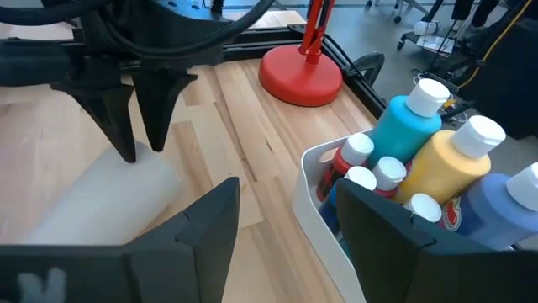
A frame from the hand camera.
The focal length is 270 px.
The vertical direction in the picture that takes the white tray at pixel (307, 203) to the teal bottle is up.
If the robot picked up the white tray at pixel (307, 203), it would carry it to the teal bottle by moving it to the right in the frame.
